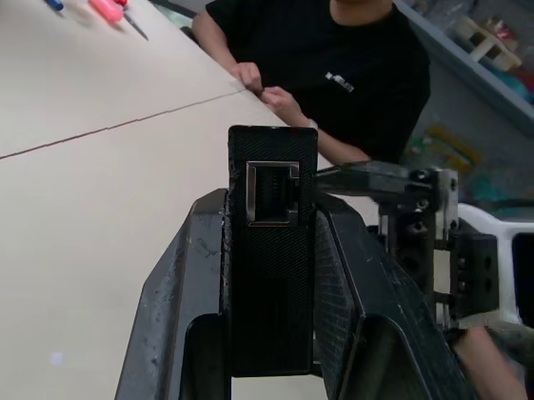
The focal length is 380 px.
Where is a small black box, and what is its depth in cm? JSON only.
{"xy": [271, 247], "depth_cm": 8.6}
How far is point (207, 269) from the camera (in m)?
0.066
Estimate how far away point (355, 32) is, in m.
0.818
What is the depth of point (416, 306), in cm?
6.1
